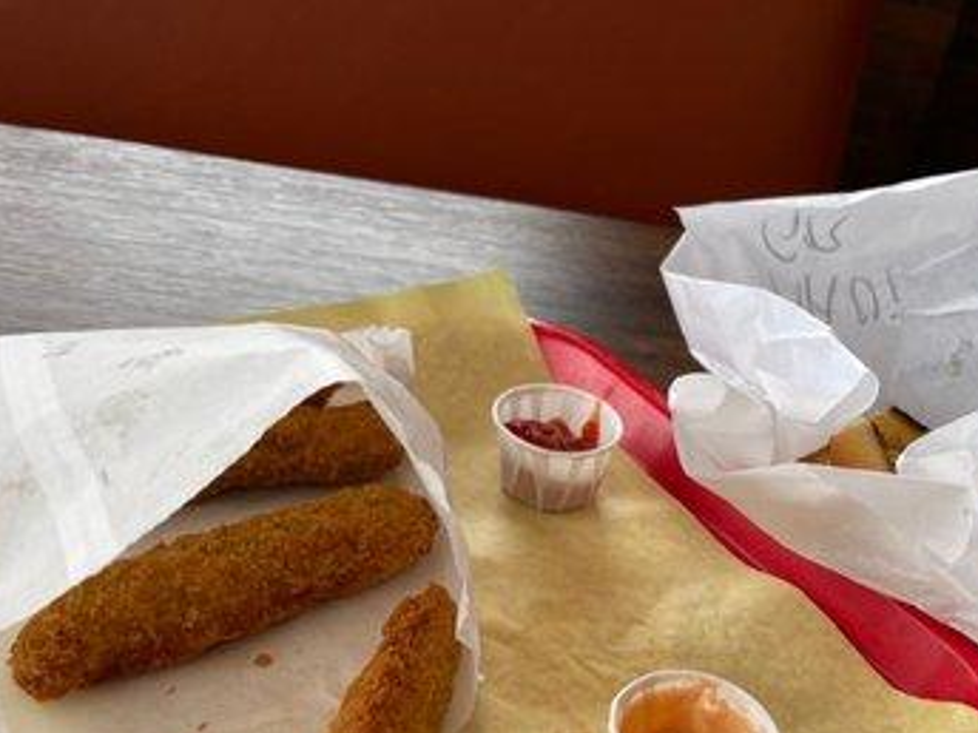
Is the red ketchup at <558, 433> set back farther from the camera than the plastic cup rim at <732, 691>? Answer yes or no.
Yes
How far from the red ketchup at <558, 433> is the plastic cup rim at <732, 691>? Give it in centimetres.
14.6 cm
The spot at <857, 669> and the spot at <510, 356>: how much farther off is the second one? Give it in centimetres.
The spot at <510, 356> is farther by 10.6 cm.
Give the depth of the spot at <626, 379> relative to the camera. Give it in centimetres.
Maybe 63.7 cm.
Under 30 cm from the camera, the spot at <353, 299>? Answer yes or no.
No
